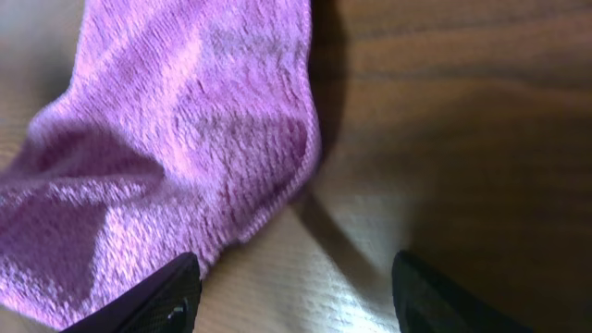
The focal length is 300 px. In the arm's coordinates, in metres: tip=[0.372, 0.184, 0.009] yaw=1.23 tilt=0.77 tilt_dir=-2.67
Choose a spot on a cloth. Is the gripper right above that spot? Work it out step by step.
Cloth: pixel (167, 156)
Where the gripper would land: (326, 261)
Error right in the image: about -0.083 m
Error up in the image: about 0.043 m
Image right, in the arm's axes = (cos(yaw), sin(yaw)) = (cos(1.23), sin(1.23)) = (0.334, 0.942)
Image up, in the arm's axes = (-sin(yaw), cos(yaw)) = (-0.942, 0.334)
Move = error right * image right + error up * image up = -0.083 * (0.334, 0.942) + 0.043 * (-0.942, 0.334) = (-0.068, -0.064) m
New position = tip + move = (0.372, 0.184) + (-0.068, -0.064) = (0.304, 0.120) m
Distance to move = sqrt((-0.068)^2 + (-0.064)^2) = 0.093 m
Lined up (within 0.02 m)? 0.093 >= 0.02, so no
